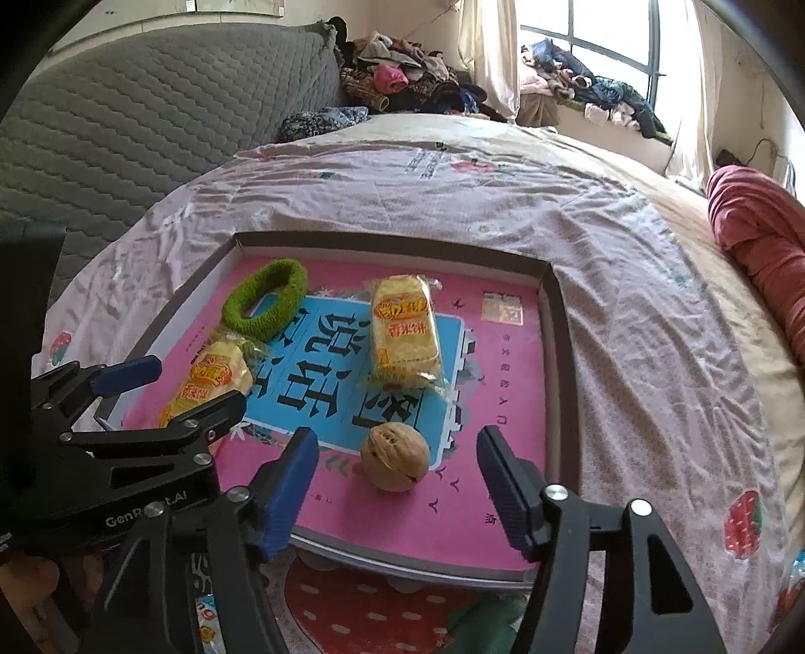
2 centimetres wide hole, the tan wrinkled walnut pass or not nope
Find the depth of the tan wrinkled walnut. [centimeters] 13.4
